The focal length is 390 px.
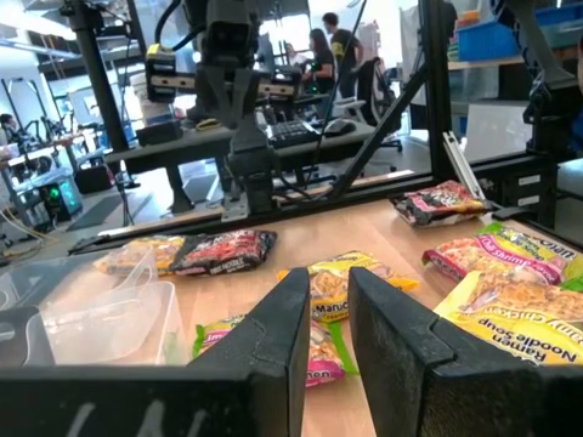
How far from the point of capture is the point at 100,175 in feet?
17.130

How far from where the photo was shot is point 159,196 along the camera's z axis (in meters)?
3.929

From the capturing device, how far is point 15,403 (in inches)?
1.40

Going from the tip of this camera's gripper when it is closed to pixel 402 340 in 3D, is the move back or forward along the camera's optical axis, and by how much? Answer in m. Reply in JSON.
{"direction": "back", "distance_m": 0.042}

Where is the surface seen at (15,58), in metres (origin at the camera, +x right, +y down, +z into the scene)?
(-3.373, -1.951, 4.806)

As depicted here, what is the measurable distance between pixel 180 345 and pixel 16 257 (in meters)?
3.816

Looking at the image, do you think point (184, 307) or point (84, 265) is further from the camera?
point (84, 265)

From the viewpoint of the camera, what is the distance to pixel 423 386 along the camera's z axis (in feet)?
0.197

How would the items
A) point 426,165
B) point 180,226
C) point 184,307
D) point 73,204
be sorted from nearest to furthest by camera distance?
point 184,307
point 180,226
point 426,165
point 73,204

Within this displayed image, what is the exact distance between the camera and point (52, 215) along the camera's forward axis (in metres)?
4.221

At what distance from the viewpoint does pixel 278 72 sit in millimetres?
476

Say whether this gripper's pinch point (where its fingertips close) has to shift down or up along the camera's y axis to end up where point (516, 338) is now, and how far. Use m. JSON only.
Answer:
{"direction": "down", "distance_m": 0.070}

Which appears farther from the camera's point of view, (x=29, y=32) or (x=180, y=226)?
(x=29, y=32)

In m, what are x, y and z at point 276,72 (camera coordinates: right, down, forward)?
(-0.018, -0.177, 0.476)

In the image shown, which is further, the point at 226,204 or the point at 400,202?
the point at 226,204

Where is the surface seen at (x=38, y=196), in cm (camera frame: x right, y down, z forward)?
(-267.7, -23.8, 415.7)

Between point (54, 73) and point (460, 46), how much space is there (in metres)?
4.804

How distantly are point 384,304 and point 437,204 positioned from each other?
54.8 centimetres

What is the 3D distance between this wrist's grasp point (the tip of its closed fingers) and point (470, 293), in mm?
301

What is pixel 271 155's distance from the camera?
2.372 feet

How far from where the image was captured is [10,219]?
154.99 inches

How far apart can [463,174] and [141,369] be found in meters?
0.718

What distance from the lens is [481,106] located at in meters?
2.370

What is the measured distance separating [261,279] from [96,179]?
17.615 feet

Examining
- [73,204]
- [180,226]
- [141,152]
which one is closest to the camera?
[180,226]

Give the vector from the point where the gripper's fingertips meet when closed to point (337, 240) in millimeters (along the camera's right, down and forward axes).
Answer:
(58, 14, 490)

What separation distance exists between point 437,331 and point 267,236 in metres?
0.570
